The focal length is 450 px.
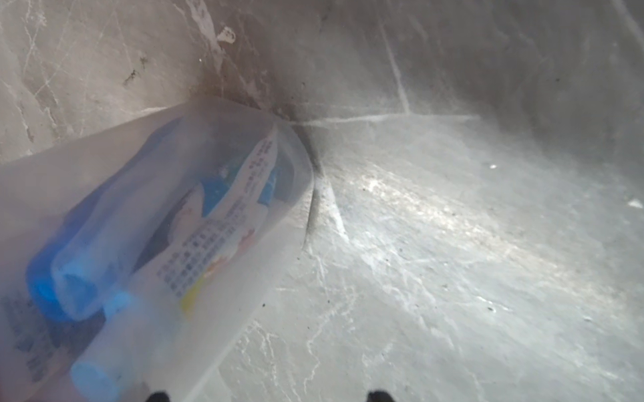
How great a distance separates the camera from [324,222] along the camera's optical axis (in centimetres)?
17.6

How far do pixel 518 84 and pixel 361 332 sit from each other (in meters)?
0.10

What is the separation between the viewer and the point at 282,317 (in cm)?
20.3

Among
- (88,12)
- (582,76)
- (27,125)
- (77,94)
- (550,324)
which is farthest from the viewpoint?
(27,125)

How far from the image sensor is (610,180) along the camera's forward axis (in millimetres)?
136

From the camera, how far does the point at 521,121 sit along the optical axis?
13.8cm

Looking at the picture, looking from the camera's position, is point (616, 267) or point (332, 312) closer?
point (616, 267)

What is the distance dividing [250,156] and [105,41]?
9.9 centimetres

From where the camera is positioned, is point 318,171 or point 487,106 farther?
point 318,171

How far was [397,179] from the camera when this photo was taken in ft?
0.52

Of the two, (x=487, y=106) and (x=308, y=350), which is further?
(x=308, y=350)

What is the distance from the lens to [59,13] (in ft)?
0.61

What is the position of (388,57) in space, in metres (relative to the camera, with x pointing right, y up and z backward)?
(0.020, 0.043, -0.144)

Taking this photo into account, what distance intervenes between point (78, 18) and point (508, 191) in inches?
7.26

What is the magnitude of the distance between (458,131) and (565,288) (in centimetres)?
5.6

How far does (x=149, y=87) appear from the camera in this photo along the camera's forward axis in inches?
7.22

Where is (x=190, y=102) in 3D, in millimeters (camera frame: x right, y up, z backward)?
(-52, 36, -168)

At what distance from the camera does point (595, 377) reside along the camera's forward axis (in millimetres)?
160

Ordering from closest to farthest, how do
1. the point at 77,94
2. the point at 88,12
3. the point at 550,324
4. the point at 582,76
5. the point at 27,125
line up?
the point at 582,76 → the point at 550,324 → the point at 88,12 → the point at 77,94 → the point at 27,125

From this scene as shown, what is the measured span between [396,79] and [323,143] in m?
0.03

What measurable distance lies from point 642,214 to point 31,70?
0.25m

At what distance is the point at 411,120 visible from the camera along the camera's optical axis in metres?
0.15

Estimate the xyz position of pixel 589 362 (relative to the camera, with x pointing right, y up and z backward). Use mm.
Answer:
(83, -47, -159)
